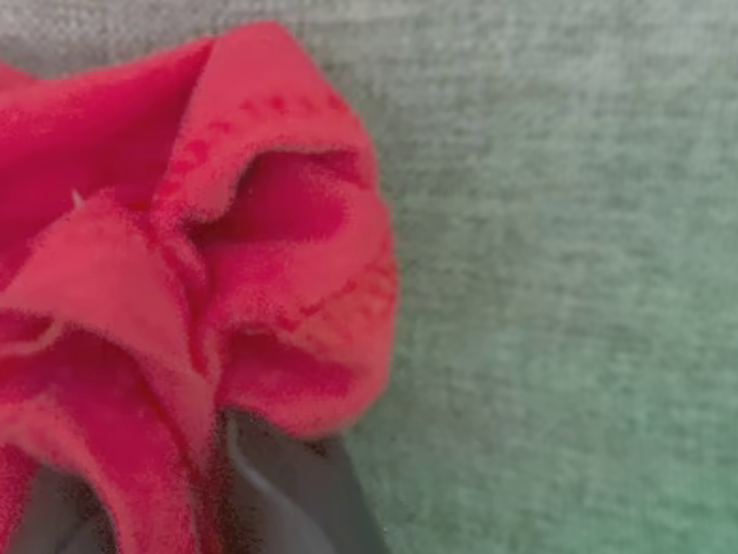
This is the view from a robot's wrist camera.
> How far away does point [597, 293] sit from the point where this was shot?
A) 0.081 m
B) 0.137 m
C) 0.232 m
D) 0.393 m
A) 0.081 m
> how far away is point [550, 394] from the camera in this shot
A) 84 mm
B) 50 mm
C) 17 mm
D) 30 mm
A) 84 mm
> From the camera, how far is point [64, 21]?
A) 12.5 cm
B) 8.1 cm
B) 8.1 cm
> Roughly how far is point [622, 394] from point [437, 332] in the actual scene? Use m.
0.015 m
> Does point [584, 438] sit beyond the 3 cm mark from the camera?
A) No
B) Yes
B) Yes
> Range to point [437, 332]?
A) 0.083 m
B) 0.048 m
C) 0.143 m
A) 0.083 m
